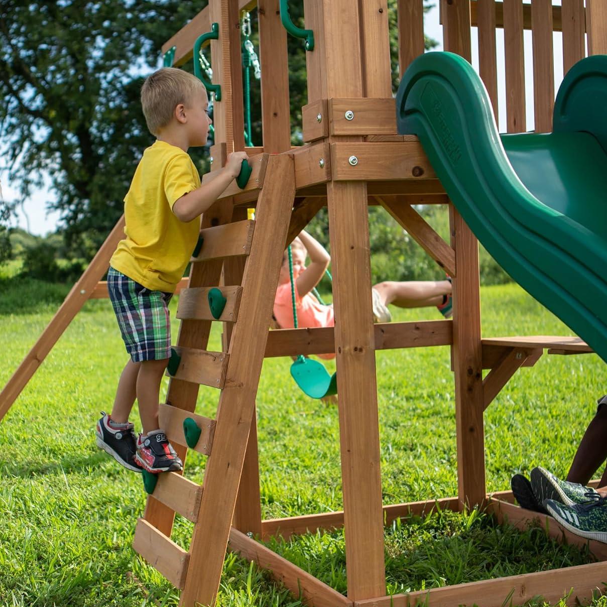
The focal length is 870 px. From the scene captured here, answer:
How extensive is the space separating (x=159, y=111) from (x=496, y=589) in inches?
75.5

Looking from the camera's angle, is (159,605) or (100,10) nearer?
(159,605)

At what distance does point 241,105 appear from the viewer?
139 inches

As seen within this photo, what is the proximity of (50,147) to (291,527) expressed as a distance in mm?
16762

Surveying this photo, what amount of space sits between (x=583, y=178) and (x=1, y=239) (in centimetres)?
1632

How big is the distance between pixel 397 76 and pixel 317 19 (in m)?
19.7

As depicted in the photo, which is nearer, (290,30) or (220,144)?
(290,30)

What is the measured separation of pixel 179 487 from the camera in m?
2.72

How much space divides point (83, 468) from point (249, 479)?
1345mm

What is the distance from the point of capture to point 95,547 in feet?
10.4

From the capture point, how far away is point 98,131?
1898 cm

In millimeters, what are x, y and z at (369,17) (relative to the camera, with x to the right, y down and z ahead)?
(196, -853, 2573)

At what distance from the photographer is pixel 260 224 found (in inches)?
104

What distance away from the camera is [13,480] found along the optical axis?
163 inches

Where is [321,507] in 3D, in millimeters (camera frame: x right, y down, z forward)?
(78, 889, 3798)

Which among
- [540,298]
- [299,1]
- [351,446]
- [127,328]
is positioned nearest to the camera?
[540,298]

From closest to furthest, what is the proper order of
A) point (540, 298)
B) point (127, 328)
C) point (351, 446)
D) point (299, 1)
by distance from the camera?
point (540, 298)
point (351, 446)
point (127, 328)
point (299, 1)

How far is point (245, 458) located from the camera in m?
3.40

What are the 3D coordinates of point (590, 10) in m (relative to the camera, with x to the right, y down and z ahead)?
(0.89, -0.91, 2.68)

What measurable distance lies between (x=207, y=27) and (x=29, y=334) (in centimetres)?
739

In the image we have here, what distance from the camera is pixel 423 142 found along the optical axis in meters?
2.53

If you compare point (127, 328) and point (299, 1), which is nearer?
point (127, 328)

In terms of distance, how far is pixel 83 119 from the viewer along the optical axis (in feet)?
60.3
